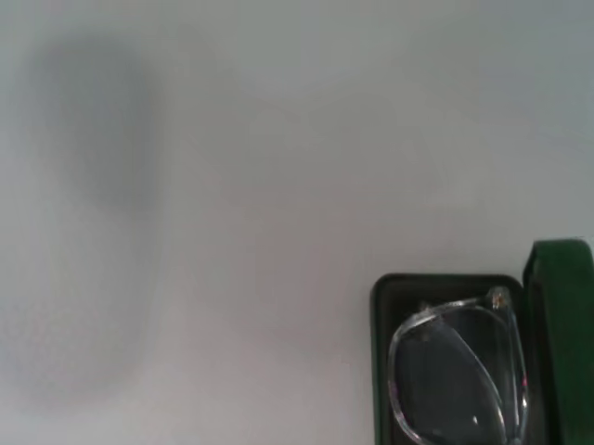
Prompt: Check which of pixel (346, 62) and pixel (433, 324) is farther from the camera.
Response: pixel (346, 62)

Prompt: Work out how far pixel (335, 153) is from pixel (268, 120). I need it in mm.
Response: 36

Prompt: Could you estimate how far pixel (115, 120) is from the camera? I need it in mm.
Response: 270

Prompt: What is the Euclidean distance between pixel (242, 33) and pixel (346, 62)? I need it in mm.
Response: 55

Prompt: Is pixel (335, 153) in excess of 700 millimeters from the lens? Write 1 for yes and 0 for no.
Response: 0

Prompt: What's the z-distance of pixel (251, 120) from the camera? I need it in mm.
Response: 274

